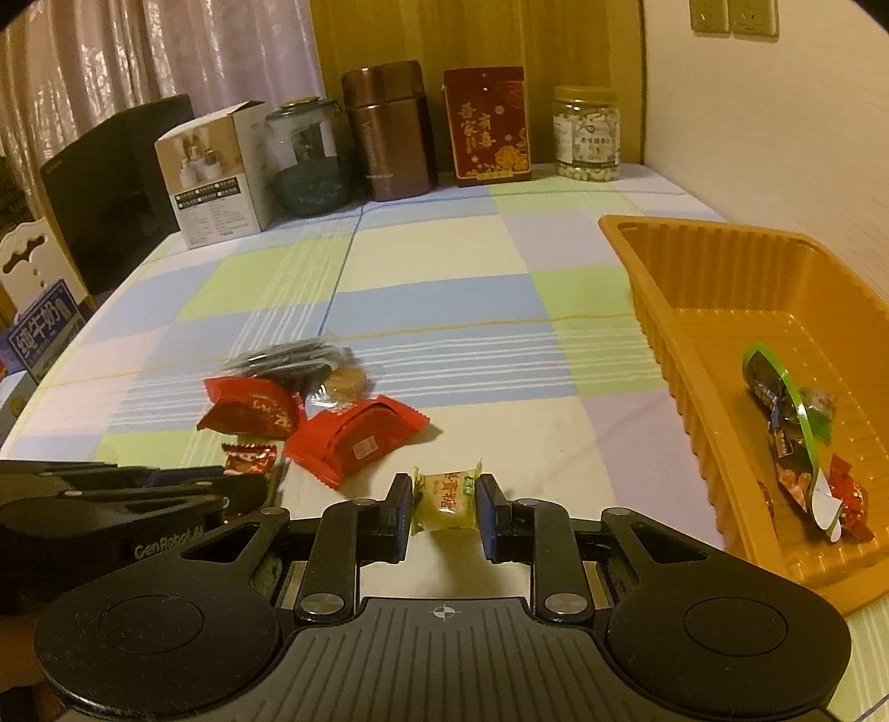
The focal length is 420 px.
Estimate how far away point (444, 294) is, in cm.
32.9
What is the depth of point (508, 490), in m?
0.19
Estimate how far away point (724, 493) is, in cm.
13.7
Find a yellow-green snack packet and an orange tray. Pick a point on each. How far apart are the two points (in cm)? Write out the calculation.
Yellow-green snack packet: pixel (443, 497), depth: about 13.5 cm
Orange tray: pixel (714, 289), depth: about 26.3 cm
Difference across the image: about 23.5 cm
Depth difference = 26.3 - 13.5 = 12.8 cm
Distance = sqrt(difference across the image^2 + depth difference^2) = sqrt(23.5^2 + 12.8^2) = 26.8 cm
